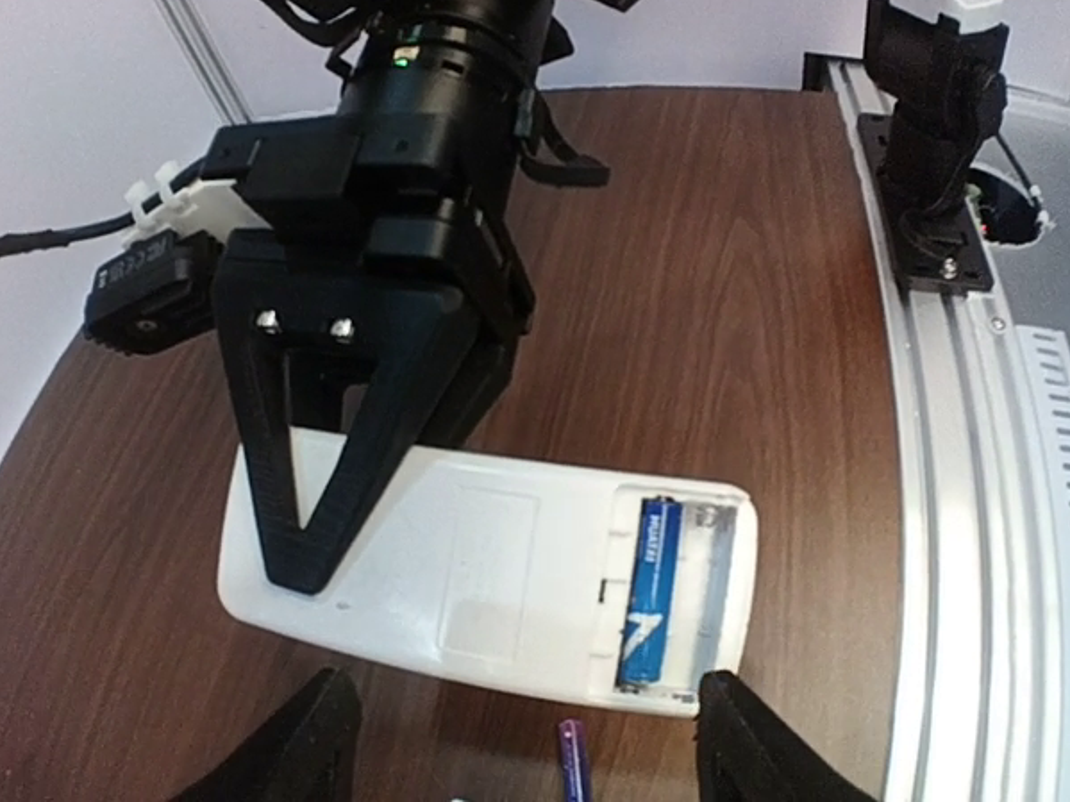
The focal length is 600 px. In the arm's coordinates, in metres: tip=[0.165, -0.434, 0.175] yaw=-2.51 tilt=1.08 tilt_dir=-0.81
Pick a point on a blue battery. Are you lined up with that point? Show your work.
Blue battery: pixel (660, 520)
Where the gripper would land if it went straight down: (614, 748)
Error right in the image ≈ 0.025 m
Error up in the image ≈ 0.041 m
Image right, in the arm's axes = (cos(yaw), sin(yaw)) = (cos(-2.51), sin(-2.51)) = (-0.807, -0.590)
Image up, in the arm's axes = (-sin(yaw), cos(yaw)) = (0.590, -0.807)
Move = error right * image right + error up * image up = 0.025 * (-0.807, -0.590) + 0.041 * (0.590, -0.807) = (0.004, -0.048) m
Goal = tip + move = (0.165, -0.434) + (0.004, -0.048) = (0.169, -0.482) m
Distance to move = sqrt(0.004^2 + (-0.048)^2) = 0.048 m
Lined up (within 0.02 m)? 0.048 >= 0.02, so no
